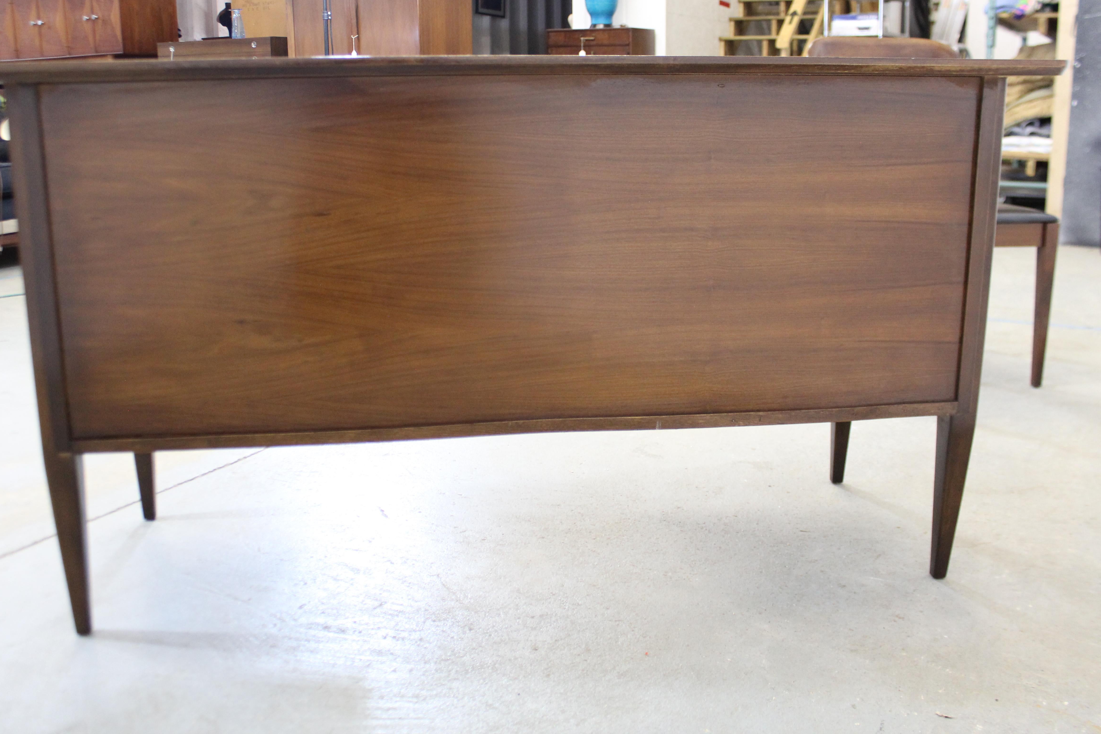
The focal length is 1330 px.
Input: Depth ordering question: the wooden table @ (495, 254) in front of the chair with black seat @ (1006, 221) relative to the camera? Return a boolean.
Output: true
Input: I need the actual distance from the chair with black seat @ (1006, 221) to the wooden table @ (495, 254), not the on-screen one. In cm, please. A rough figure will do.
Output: approx. 144 centimeters
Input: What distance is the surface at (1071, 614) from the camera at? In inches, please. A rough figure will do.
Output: approx. 79 inches
